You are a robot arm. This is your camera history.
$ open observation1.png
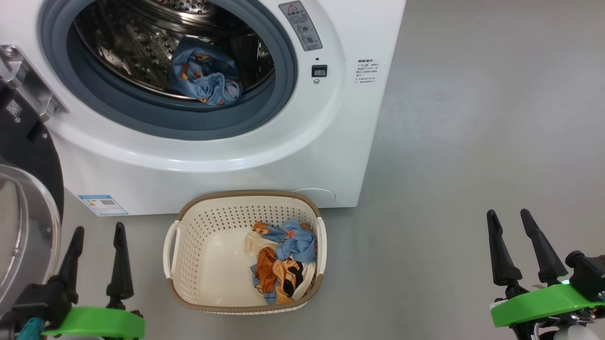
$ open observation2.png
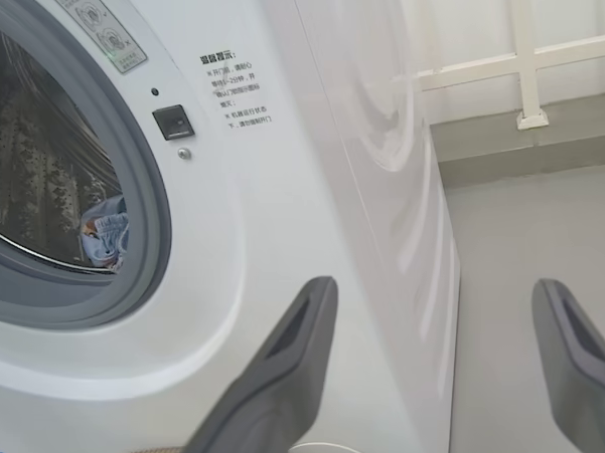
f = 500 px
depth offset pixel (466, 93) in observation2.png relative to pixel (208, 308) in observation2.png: 80 cm
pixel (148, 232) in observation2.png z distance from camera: 43 cm
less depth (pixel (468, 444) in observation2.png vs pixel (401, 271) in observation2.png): pixel (401, 271) in observation2.png
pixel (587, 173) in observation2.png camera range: 101 cm
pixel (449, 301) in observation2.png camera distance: 71 cm
